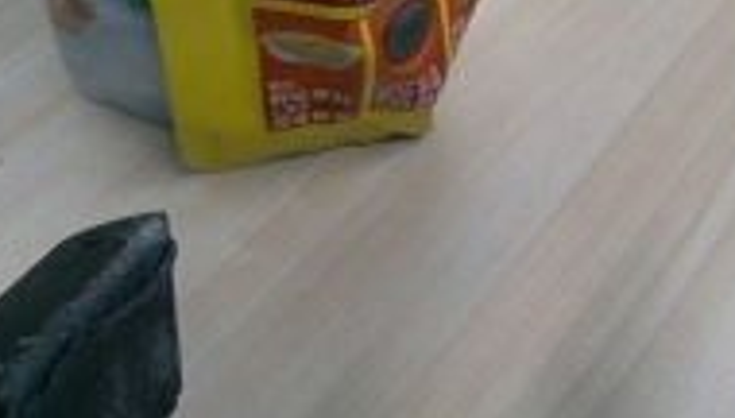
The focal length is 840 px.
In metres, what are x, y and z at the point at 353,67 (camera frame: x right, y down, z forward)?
(-0.002, -0.023, 0.137)

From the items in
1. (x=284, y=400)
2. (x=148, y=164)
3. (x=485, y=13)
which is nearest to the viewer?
(x=284, y=400)

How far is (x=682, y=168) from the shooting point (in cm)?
16.3

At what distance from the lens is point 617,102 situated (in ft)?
0.56

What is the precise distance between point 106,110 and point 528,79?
0.08 metres

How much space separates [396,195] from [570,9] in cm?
6.4

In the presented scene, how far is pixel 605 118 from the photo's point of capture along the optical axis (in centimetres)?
16.8

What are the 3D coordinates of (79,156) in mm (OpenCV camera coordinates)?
(-52, -9, 155)

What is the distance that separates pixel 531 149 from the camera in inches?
6.42

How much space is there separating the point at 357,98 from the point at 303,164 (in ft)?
0.07

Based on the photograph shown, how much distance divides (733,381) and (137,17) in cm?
11.4

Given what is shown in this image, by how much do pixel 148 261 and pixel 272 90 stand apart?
0.06 metres

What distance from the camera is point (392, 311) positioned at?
143mm

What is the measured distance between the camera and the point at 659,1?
18.8 cm

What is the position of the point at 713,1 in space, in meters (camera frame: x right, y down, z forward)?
(0.080, -0.048, 0.189)

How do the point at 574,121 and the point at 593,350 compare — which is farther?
the point at 574,121

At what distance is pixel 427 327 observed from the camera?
14.2 centimetres

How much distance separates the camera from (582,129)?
6.57 inches

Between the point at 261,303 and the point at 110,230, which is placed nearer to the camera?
the point at 110,230

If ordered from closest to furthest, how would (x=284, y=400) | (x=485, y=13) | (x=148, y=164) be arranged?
(x=284, y=400), (x=148, y=164), (x=485, y=13)

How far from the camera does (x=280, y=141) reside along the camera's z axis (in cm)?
14.9

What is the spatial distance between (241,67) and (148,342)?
0.193 ft

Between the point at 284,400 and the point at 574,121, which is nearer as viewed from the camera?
the point at 284,400
